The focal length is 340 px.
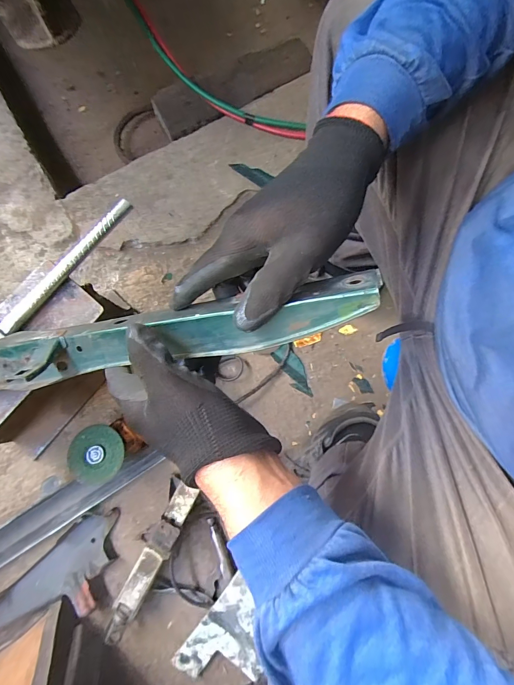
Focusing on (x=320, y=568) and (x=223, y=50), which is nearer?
(x=320, y=568)

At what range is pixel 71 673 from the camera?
0.578 m

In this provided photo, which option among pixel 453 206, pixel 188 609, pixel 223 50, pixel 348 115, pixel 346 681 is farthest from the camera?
pixel 223 50

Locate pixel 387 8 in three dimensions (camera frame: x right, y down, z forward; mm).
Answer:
(95, -246, 239)

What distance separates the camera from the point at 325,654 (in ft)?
0.642

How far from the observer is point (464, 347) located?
0.313 metres

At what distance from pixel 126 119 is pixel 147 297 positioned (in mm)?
516

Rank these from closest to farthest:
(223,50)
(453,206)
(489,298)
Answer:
(489,298)
(453,206)
(223,50)

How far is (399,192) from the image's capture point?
356 mm

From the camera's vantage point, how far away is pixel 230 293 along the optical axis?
30.2 cm

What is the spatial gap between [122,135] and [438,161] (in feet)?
2.716

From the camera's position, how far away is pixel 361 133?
22.2 centimetres

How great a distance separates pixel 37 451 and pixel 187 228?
0.562m

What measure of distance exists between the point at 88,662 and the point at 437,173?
2.877 ft

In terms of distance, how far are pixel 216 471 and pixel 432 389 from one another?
0.249m

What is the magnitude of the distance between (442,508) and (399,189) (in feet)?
0.974

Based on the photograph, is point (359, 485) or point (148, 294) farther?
point (148, 294)

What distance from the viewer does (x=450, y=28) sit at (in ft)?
0.740

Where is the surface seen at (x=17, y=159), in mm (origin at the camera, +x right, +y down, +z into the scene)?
(-562, -431, 721)

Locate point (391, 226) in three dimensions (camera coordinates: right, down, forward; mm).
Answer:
(148, -133, 391)

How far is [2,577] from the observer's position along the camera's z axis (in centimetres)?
64.6

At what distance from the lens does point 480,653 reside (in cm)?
21.9
